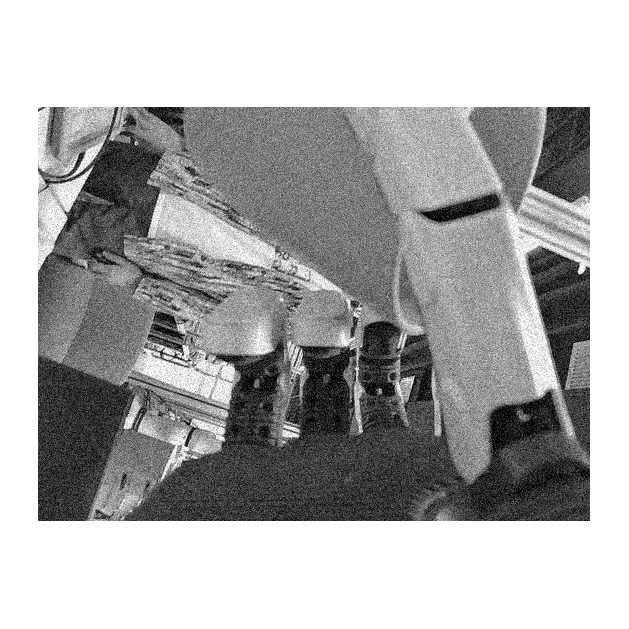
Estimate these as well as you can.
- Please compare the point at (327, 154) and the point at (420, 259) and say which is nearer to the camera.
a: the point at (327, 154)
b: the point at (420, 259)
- b
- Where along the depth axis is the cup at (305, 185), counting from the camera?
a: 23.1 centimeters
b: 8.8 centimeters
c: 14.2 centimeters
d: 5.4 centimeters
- c
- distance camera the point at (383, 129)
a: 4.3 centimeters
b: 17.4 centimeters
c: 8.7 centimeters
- c
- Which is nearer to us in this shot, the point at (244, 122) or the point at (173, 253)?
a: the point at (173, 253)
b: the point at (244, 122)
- b
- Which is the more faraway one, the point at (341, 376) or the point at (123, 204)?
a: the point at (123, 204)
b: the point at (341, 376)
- a
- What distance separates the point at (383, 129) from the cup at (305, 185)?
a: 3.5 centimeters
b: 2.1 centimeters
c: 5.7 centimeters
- c
